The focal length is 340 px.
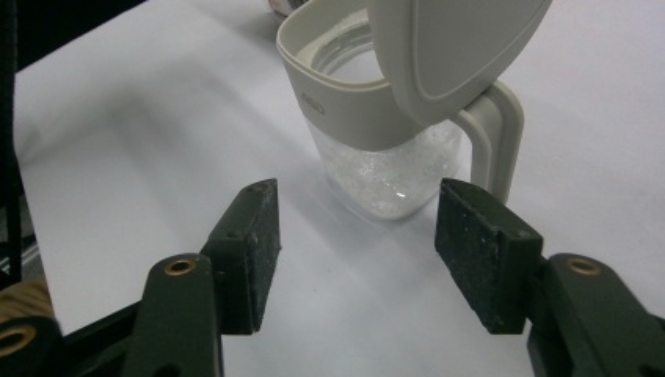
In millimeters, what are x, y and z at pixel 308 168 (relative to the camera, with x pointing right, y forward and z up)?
(-17, 242, 14)

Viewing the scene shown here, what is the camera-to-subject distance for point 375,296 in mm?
181

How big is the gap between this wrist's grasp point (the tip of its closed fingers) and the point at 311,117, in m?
0.067

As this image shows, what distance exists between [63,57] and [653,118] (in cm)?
59.0

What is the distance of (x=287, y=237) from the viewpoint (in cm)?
21.4

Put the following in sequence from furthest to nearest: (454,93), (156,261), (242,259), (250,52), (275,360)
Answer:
(250,52) → (156,261) → (275,360) → (454,93) → (242,259)

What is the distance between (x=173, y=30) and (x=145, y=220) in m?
0.267

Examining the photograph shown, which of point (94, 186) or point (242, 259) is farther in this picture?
point (94, 186)

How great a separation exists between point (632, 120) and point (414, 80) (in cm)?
19.5

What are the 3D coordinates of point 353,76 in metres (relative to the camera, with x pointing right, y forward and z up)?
(0.012, 0.192, 0.063)

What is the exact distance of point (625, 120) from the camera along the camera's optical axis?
8.08 inches

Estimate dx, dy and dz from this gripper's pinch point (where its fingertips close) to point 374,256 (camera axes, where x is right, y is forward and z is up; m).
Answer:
(0.015, 0.081, -0.032)

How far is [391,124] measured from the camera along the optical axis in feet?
0.444

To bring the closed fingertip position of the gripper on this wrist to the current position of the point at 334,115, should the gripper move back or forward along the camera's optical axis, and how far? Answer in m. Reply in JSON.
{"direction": "forward", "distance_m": 0.030}

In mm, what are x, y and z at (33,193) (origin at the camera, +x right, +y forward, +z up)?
(-266, 302, -5)

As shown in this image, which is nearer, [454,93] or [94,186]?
[454,93]

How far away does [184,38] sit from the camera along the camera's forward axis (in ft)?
1.280

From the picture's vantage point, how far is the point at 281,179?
0.794 feet

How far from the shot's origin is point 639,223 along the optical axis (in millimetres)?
171

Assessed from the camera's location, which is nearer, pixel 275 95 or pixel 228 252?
pixel 228 252

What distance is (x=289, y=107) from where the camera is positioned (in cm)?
28.3

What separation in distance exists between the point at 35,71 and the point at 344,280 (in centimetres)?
48.7

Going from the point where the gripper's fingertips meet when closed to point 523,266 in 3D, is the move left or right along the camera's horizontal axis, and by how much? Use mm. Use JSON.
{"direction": "right", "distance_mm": 29}

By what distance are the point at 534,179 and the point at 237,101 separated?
0.785 ft

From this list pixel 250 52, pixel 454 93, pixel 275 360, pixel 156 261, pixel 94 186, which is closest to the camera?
pixel 454 93

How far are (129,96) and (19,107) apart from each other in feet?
0.500

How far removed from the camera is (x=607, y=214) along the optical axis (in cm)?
17.7
